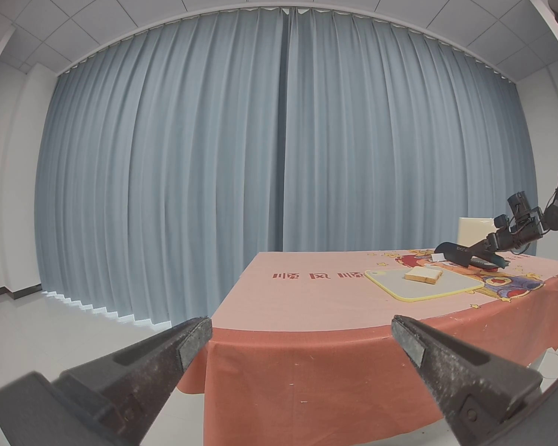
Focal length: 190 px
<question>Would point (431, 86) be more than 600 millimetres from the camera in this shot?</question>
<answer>yes</answer>
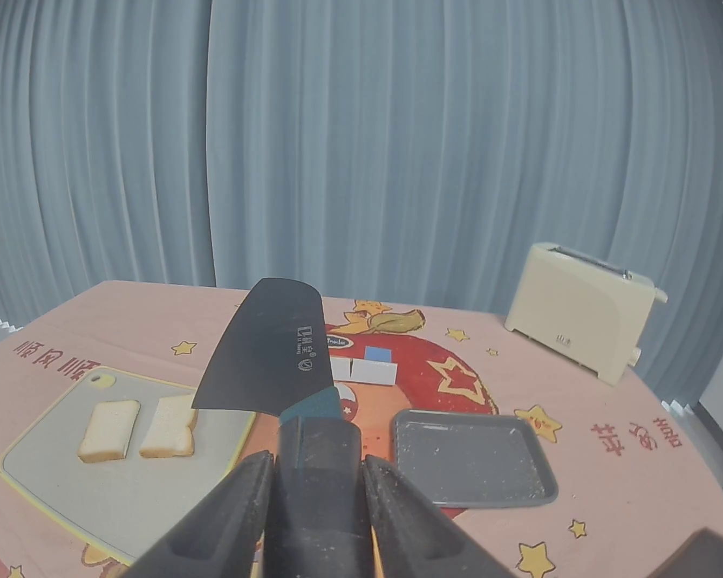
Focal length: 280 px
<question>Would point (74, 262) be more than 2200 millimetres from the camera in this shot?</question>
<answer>no</answer>
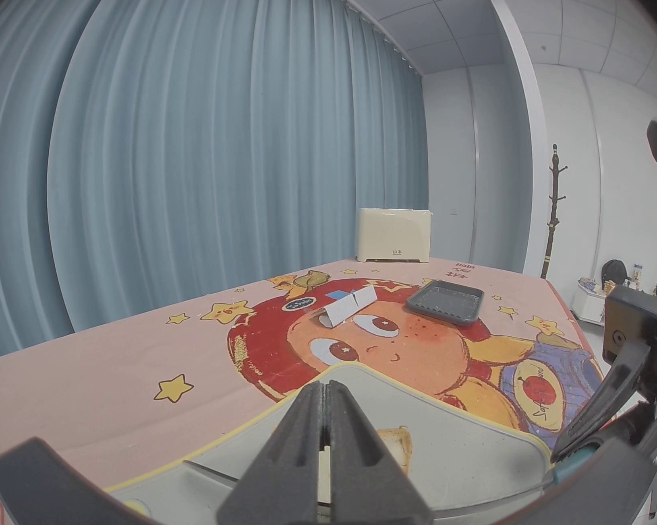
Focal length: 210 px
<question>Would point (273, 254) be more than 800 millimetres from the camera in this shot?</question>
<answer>yes</answer>
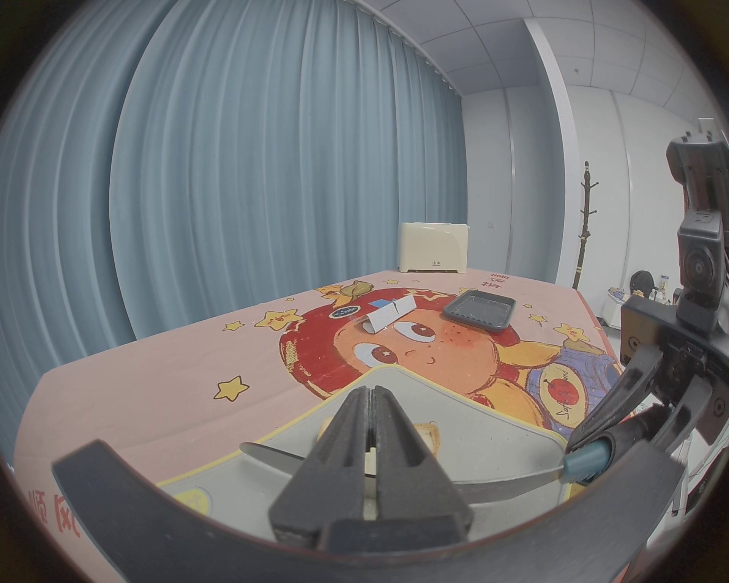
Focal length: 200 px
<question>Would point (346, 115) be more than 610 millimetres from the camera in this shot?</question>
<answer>yes</answer>
